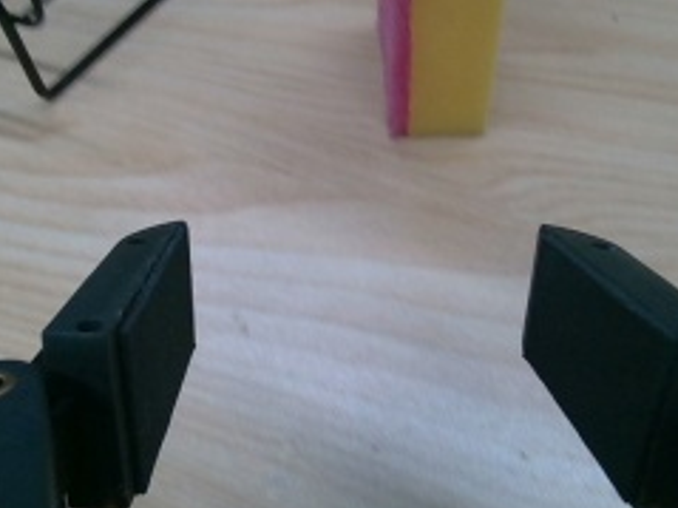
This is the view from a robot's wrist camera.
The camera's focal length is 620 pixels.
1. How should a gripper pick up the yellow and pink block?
Squeeze it gently by its sides
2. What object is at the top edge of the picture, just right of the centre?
Sponge
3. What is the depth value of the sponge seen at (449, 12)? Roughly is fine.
165 mm
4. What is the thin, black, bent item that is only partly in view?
Part of a wire frame
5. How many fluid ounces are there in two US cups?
16 fluid ounces
